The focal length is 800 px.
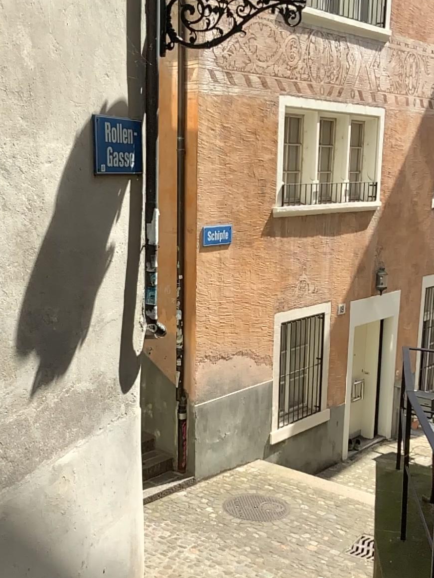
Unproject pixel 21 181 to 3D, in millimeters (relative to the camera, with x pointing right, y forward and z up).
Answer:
(-889, 3637, 486)

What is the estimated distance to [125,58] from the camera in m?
4.42

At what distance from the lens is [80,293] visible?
417cm

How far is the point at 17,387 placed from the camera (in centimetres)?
376

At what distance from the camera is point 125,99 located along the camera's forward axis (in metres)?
4.42

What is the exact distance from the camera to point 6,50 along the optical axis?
137 inches

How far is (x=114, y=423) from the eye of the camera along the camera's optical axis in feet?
15.3

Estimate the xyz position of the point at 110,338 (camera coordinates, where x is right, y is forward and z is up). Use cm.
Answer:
(-61, 455, -28)

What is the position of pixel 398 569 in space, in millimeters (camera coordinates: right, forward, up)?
(996, 4297, -1543)

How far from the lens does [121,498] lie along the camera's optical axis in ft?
15.7

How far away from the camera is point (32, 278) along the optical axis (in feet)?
12.5

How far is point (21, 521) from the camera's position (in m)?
3.87
